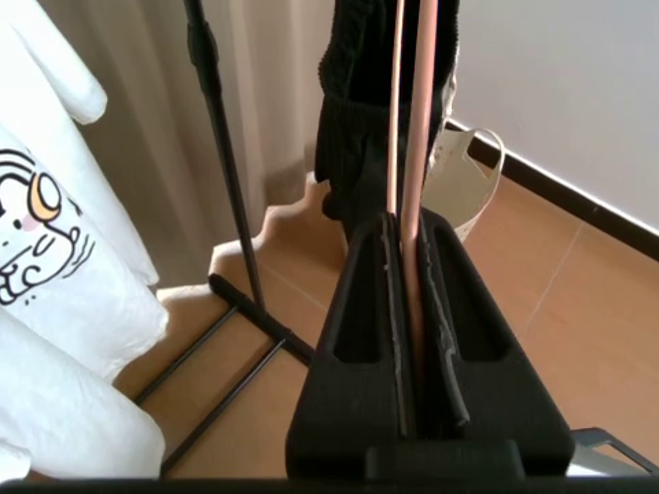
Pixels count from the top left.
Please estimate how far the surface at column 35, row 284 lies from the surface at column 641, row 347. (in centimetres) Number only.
139.7

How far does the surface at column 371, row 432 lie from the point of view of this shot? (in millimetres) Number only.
71

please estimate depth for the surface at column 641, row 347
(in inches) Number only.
46.5

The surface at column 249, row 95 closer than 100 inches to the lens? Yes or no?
yes

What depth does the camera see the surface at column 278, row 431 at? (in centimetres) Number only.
105.7

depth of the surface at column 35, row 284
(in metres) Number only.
0.551

